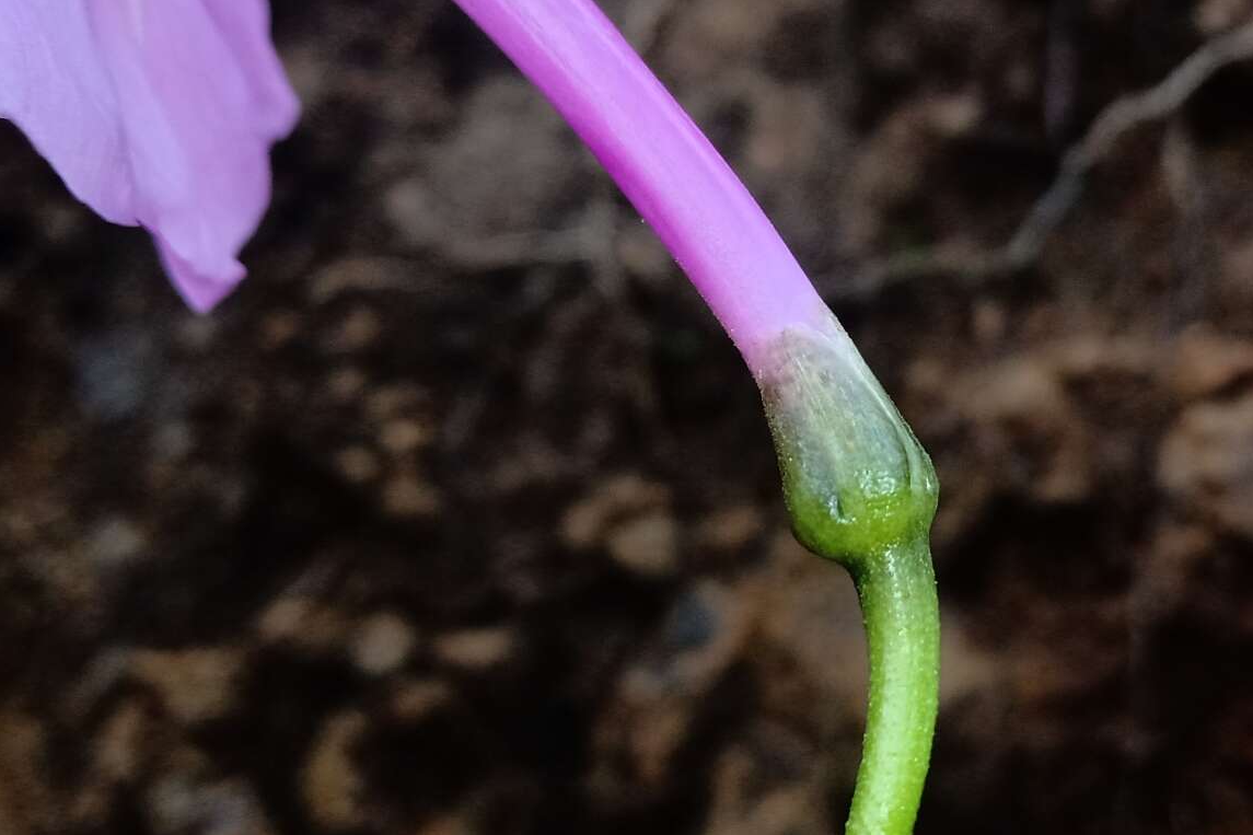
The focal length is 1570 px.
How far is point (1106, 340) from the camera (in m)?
0.109
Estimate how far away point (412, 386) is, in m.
0.112
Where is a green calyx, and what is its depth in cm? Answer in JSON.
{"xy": [843, 453], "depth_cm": 6.8}
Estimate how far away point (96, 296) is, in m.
0.109
